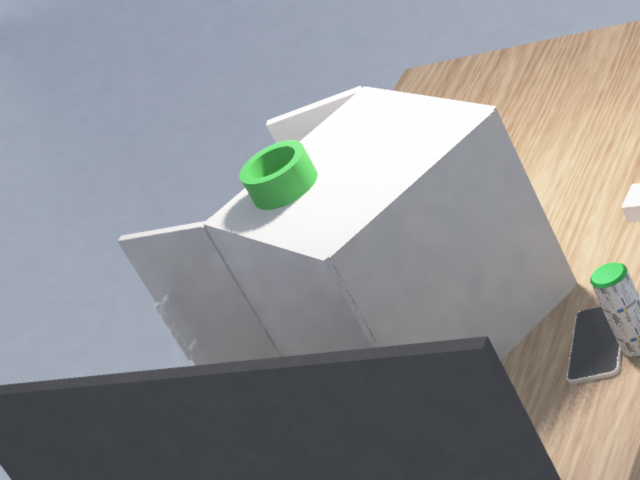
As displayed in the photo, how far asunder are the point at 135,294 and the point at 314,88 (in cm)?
101.5

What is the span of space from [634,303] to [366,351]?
51.3 cm

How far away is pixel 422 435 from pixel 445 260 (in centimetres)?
44.9

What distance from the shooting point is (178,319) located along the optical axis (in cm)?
256.4

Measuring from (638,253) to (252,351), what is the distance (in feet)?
2.011

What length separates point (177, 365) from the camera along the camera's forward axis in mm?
4250

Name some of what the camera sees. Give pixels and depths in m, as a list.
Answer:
- can (619, 304): 2.199 m
- phone (593, 348): 2.296 m

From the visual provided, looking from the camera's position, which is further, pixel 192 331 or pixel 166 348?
pixel 166 348

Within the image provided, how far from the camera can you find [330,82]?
5.246 metres

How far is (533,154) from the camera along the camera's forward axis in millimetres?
2819

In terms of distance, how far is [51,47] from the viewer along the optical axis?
6.766m

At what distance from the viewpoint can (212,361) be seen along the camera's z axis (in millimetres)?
2600

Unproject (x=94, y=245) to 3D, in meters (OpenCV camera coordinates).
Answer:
(-0.700, 0.017, 5.055)

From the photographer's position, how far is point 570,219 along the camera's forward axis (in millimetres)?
2603

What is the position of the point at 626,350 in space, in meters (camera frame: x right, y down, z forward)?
(0.423, 0.153, 2.247)

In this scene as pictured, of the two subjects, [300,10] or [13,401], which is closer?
[13,401]

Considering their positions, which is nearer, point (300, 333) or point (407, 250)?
point (407, 250)

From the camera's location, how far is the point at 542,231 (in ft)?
7.842
